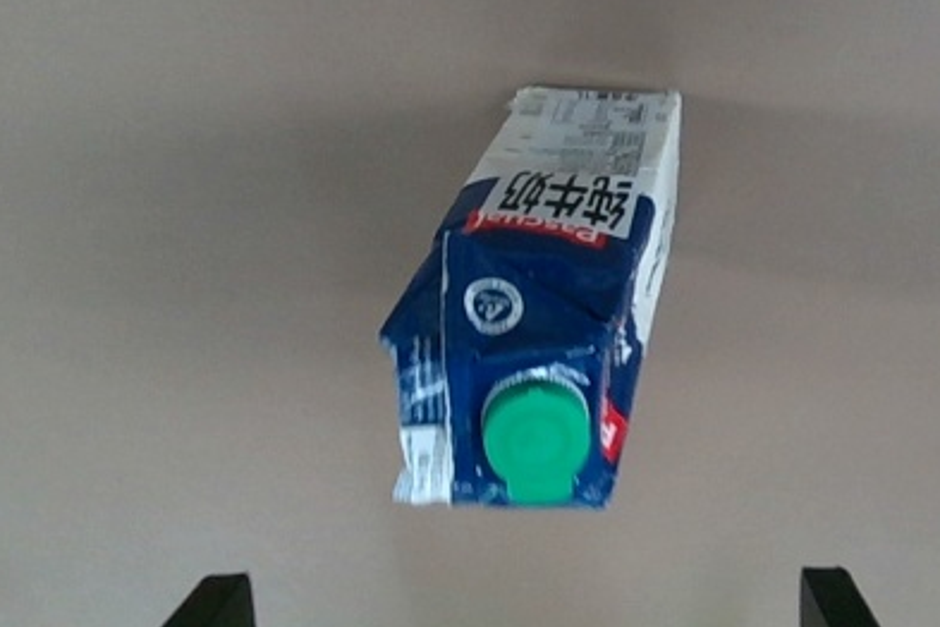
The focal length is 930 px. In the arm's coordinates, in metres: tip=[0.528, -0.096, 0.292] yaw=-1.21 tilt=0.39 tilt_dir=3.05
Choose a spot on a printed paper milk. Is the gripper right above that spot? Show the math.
Printed paper milk: pixel (532, 297)
Spot straight below the gripper: (639, 202)
Offset right in the image ≈ -0.025 m
Offset up in the image ≈ -0.008 m
Image right, in the arm's axes = (cos(yaw), sin(yaw)) = (cos(-1.21), sin(-1.21)) = (0.353, -0.936)
Image up, in the arm's axes = (-sin(yaw), cos(yaw)) = (0.936, 0.353)
Move = offset right × image right + offset up × image up = -0.025 × (0.353, -0.936) + (-0.008) × (0.936, 0.353) = (-0.016, 0.021) m
Goal = tip + move = (0.528, -0.096) + (-0.016, 0.021) = (0.512, -0.075) m
Length of the move = √((-0.016)² + 0.021²) = 0.026 m
Lined up (within 0.02 m)? 0.026 ≥ 0.02, so no
